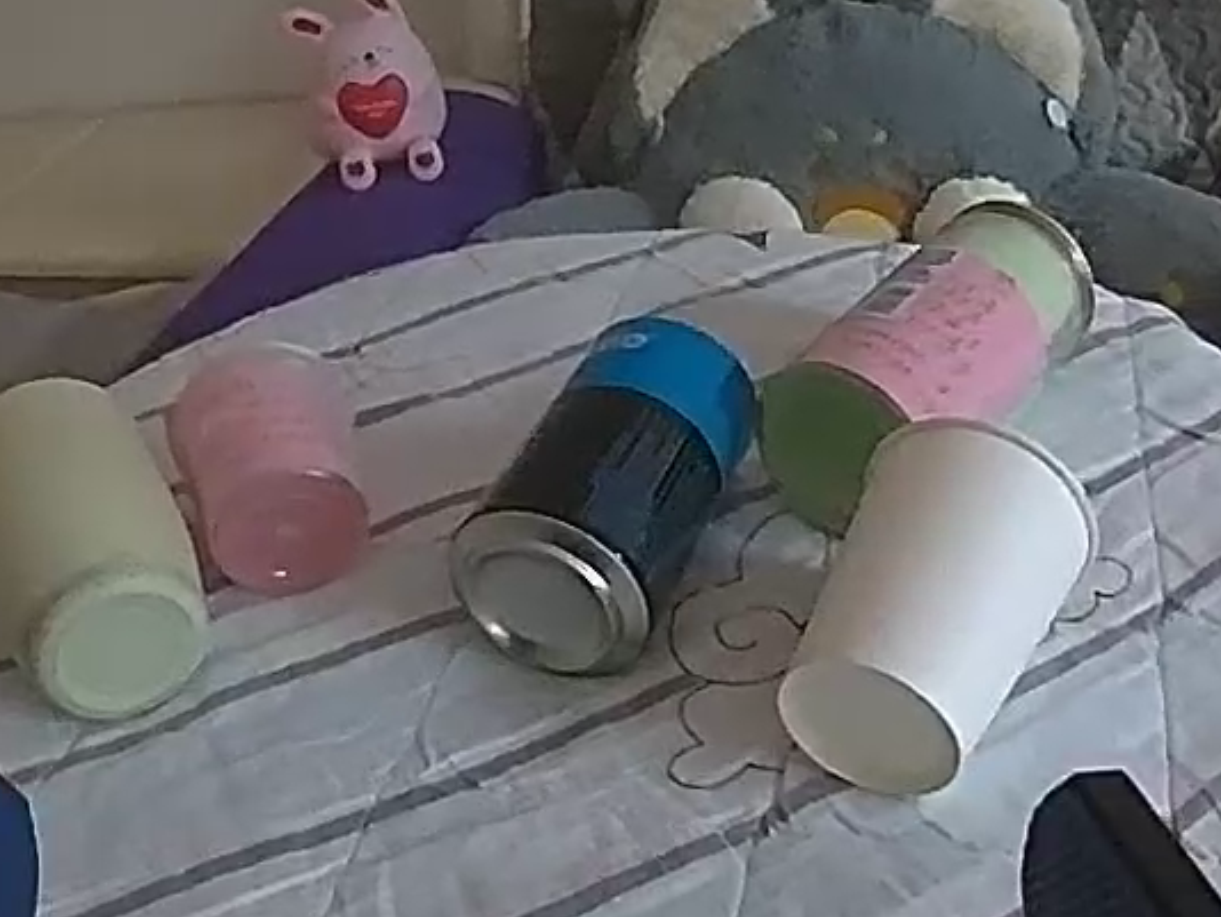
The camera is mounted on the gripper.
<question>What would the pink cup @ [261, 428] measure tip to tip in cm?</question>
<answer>I make the pink cup @ [261, 428] about 9.0 centimeters.</answer>
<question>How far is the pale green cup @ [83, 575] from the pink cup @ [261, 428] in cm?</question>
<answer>~8.5 centimeters</answer>
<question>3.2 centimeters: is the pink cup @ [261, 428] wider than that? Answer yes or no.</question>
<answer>yes</answer>
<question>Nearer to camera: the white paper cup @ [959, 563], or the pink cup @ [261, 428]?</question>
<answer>Pretty sure it's the white paper cup.</answer>
